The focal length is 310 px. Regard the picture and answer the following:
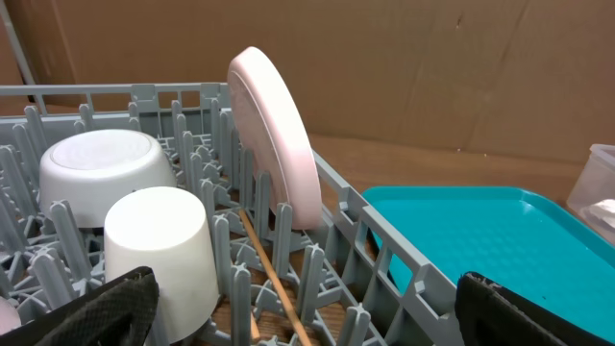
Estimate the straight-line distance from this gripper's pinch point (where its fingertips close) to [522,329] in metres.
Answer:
0.055

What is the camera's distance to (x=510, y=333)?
0.071m

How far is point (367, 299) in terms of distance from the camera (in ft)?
0.799

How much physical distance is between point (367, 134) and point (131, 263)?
52.7 centimetres

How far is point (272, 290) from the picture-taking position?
0.842ft

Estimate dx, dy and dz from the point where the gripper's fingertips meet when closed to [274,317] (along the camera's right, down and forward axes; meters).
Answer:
(-0.027, 0.082, 0.155)

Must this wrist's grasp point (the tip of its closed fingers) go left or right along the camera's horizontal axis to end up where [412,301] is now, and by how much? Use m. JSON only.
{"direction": "right", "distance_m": 0.069}

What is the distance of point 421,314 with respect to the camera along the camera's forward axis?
0.199 m

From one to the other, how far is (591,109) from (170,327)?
75.9 cm

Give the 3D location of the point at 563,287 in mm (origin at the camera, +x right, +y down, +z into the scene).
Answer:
(267, 120, 324)

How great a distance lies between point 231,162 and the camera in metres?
0.380

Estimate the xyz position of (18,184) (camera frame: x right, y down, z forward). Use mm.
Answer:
(-296, 10, 315)

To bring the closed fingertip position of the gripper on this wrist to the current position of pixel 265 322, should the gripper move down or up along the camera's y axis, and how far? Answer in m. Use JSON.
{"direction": "down", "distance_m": 0.084}

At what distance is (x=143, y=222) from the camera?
172 mm

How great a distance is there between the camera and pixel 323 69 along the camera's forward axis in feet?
1.830

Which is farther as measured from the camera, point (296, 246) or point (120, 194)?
point (296, 246)

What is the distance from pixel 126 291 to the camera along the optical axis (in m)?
0.079

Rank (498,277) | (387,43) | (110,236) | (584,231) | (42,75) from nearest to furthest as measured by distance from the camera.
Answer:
(110,236) < (498,277) < (584,231) < (387,43) < (42,75)

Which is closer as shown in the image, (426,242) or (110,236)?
(110,236)

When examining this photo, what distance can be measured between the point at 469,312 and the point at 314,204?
0.157m

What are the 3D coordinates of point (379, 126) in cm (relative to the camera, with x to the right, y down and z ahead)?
(13.8, -9.3, 61.4)

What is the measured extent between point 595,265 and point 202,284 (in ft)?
1.421

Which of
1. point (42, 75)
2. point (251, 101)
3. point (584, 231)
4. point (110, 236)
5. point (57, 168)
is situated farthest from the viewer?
point (42, 75)

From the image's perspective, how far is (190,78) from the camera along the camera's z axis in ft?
1.905

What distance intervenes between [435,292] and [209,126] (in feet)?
1.223

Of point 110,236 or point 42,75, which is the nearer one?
point 110,236

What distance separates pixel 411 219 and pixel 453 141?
30.1cm
